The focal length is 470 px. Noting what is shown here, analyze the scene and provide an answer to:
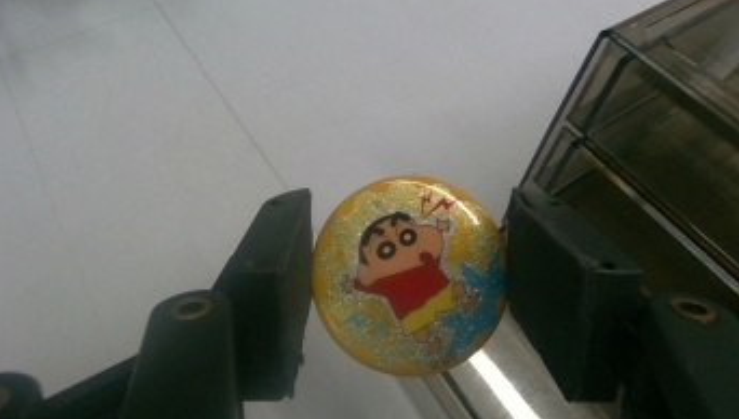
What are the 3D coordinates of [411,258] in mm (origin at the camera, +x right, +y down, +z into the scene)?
(8, 9, 86)

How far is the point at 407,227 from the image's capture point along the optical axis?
0.087 meters

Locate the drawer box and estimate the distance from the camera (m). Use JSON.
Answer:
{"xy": [690, 145], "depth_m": 0.116}

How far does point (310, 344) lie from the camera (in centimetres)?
17.8

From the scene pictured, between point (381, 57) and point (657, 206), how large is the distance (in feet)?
0.570

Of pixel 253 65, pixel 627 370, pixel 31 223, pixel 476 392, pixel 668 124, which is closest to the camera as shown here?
pixel 627 370

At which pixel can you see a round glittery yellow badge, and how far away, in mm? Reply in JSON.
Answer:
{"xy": [409, 275], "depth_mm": 85}

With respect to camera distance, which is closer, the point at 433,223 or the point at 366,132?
the point at 433,223

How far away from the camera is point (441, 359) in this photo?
3.30 inches

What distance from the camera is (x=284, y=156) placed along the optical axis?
0.224m

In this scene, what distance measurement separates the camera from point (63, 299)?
18.5 cm

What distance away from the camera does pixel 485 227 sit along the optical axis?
89mm

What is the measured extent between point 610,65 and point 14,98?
0.901 feet

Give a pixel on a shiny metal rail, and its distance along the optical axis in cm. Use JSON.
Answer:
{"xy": [495, 396], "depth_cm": 16.9}

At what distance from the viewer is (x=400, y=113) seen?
240 mm

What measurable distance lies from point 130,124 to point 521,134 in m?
0.196

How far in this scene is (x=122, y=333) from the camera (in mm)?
179

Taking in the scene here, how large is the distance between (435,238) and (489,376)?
0.350 ft

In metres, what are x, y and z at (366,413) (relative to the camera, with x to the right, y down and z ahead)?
(-0.001, 0.072, 0.166)

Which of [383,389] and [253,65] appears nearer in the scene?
[383,389]
